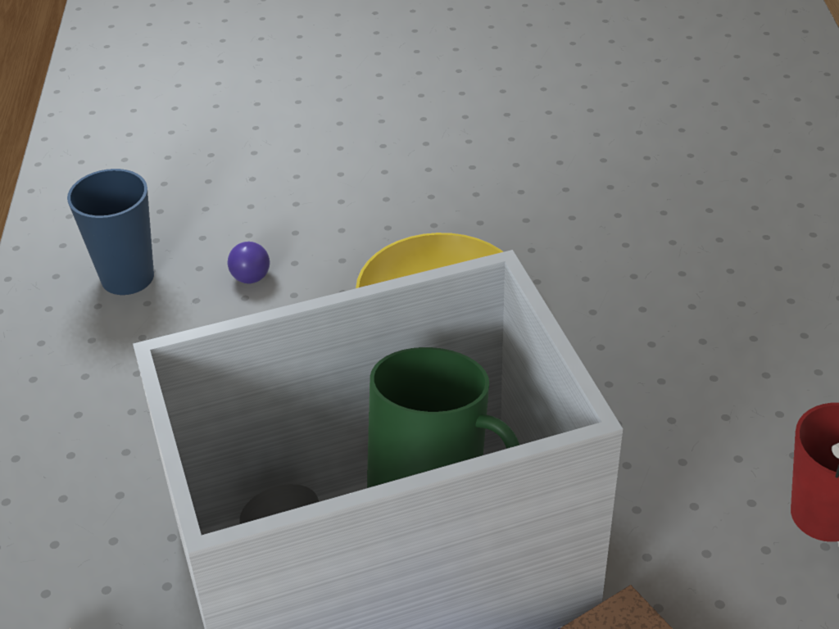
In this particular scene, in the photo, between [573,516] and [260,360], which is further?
[260,360]

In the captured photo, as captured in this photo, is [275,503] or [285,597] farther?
[275,503]

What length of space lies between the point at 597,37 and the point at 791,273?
0.480m

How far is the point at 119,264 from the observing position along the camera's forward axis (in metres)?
1.297

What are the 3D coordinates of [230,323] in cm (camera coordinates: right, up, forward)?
(-14.1, -0.6, 97.7)

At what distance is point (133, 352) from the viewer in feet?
4.169

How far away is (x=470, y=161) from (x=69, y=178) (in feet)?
1.484

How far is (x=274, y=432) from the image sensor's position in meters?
1.060

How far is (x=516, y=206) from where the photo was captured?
1.419 m

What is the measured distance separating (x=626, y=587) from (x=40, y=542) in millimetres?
489

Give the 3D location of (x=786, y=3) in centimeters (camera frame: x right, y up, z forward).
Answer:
(47.9, 40.6, 171.2)

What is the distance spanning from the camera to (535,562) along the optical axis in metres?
0.962

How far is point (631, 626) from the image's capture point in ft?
3.232

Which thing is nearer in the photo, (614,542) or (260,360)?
(260,360)

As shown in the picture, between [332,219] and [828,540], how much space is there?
0.639 metres

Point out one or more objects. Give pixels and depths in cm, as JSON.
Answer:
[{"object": "ball", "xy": [248, 262], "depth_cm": 130.9}]

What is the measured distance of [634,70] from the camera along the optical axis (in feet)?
5.275

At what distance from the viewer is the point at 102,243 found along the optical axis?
1275 mm
